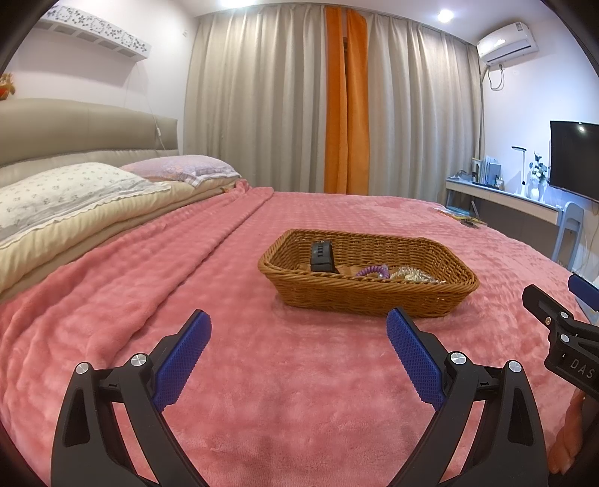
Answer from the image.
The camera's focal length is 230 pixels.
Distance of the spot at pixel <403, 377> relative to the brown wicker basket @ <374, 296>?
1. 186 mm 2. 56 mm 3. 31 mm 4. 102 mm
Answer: 4. 102 mm
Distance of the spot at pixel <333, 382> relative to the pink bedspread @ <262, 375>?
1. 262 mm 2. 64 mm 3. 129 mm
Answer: 2. 64 mm
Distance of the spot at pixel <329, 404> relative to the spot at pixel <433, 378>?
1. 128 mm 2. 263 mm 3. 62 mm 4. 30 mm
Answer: 1. 128 mm
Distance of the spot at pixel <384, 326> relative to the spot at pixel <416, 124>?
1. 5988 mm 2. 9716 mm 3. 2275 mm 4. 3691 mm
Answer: 3. 2275 mm
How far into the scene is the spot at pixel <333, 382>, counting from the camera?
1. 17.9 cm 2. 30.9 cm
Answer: 1. 17.9 cm
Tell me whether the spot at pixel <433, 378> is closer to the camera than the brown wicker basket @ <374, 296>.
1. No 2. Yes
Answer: 2. Yes
